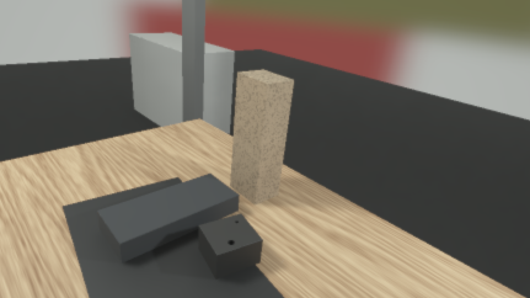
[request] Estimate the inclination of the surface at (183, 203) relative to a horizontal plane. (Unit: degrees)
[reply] Approximately 0°.
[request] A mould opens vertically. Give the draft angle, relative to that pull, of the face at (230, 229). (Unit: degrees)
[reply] Approximately 89°.
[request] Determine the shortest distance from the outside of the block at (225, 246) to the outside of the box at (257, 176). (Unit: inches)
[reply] Approximately 3.3 in.
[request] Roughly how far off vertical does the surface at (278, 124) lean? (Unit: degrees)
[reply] Approximately 0°.
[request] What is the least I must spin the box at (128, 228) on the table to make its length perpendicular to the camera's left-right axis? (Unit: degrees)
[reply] Approximately 44°.
